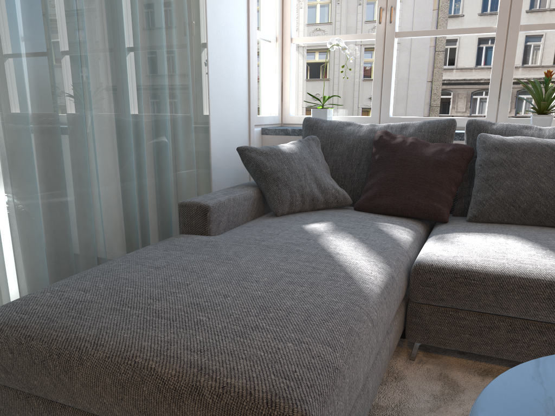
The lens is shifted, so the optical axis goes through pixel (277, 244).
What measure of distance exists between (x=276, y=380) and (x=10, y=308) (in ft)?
2.55

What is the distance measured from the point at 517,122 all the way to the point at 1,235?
268cm

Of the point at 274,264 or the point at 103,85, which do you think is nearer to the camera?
the point at 274,264

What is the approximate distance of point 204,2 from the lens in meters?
2.36

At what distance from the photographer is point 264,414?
2.88 ft

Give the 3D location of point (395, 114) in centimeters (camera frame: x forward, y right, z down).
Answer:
(5697, 1401, -1540)

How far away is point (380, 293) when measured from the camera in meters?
1.41

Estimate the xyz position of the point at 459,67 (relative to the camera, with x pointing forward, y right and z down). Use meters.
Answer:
(53.17, 20.23, -19.54)

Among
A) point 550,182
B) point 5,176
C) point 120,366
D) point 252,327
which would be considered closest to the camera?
point 120,366

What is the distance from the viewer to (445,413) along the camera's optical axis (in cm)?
150

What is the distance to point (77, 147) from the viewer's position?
1744mm

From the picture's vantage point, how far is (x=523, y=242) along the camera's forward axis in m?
1.83

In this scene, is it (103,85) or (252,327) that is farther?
(103,85)

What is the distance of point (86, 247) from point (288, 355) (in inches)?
44.9

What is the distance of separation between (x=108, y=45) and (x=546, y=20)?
5727 cm

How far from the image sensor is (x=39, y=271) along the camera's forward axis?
1.65 m

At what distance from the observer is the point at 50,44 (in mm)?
1589

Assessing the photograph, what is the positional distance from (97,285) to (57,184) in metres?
0.52

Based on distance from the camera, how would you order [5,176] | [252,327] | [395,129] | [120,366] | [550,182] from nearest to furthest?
[120,366]
[252,327]
[5,176]
[550,182]
[395,129]

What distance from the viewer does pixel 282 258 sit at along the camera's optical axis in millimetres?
1611

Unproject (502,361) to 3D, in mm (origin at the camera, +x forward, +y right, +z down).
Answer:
(1813, 850, 443)

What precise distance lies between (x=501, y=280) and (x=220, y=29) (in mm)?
1875

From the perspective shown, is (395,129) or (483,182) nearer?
(483,182)
